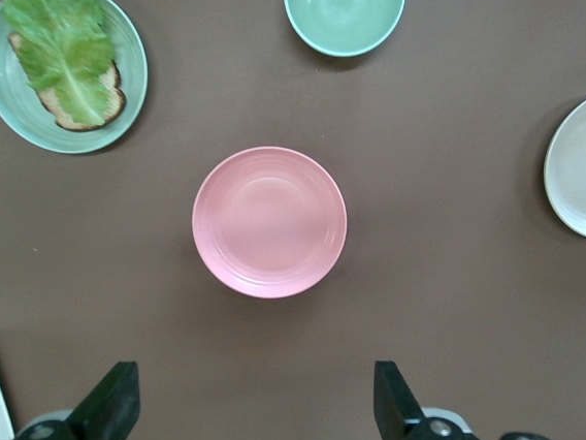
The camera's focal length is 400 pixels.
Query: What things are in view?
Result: Pink plate, green plate, bread, lettuce, green bowl, white dish, gripper fingers, table
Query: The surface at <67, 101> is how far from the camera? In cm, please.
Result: about 46.6 centimeters
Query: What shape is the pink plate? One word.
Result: Round
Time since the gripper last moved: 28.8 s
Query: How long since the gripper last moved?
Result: The gripper last moved 28.8 s ago.
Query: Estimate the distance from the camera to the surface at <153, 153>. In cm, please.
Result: about 51.3 centimeters
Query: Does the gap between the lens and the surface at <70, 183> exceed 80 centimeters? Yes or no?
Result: no
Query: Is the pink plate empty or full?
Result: The pink plate is empty.
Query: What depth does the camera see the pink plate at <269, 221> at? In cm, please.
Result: about 53.4 centimeters
